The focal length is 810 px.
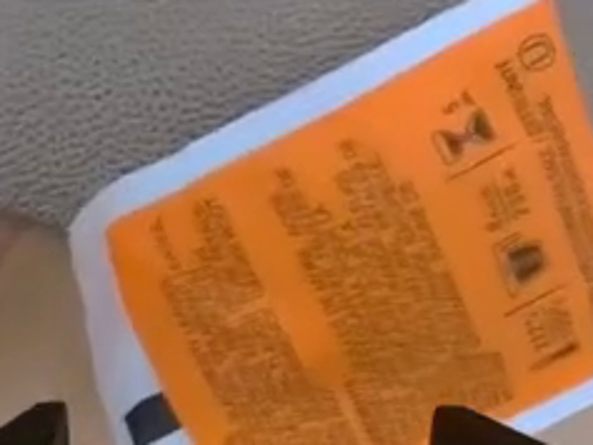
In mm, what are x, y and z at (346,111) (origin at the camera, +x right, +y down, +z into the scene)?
(6, -15, 116)

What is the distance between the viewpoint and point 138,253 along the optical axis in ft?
0.370

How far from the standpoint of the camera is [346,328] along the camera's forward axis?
118mm

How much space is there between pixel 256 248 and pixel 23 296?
35 mm

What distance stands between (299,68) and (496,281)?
42 millimetres

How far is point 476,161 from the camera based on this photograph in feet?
0.390

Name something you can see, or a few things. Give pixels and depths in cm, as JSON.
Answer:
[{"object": "grey round mat", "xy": [1, 1], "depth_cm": 11.0}, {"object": "orange tea packet", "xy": [391, 288], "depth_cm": 11.8}]

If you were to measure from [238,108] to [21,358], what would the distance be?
4.9 cm

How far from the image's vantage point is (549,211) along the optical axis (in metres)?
0.122

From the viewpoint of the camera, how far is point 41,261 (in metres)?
0.116

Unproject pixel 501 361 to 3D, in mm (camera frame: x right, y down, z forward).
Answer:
(30, 21, 124)

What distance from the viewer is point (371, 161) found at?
116mm

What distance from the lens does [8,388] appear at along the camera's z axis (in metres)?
0.116

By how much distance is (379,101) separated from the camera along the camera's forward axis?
0.382 feet
